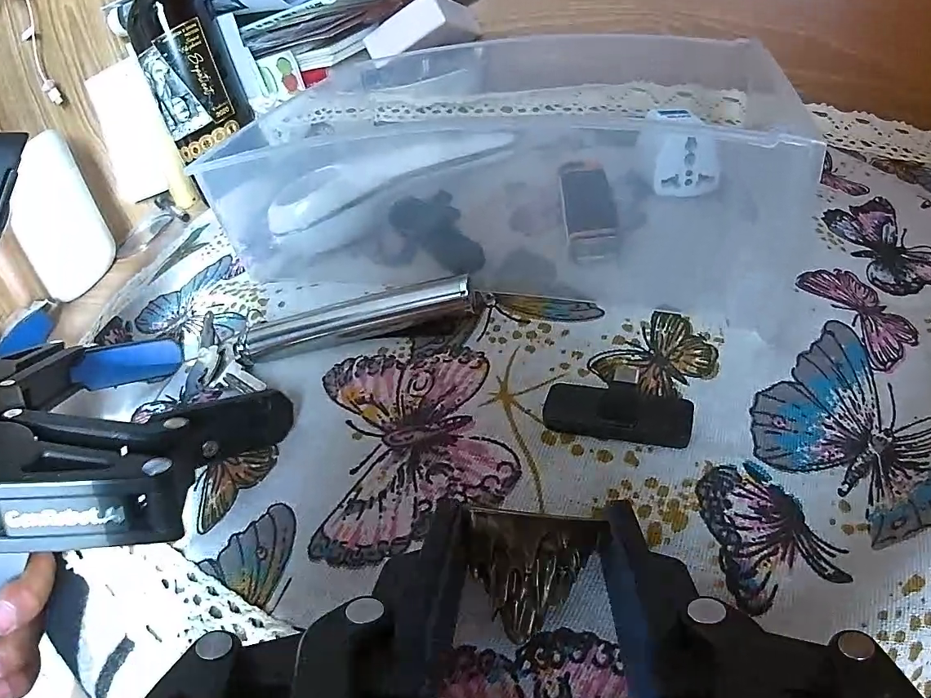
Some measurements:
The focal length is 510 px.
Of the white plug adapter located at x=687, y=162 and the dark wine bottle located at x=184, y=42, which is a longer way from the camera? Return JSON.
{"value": "dark wine bottle"}
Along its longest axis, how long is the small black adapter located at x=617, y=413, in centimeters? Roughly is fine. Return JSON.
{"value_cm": 4}
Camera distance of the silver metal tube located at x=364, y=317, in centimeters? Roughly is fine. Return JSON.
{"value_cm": 18}
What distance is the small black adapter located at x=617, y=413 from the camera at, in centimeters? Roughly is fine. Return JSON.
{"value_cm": 14}
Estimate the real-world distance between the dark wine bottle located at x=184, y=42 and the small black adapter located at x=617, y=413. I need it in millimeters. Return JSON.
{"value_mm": 396}
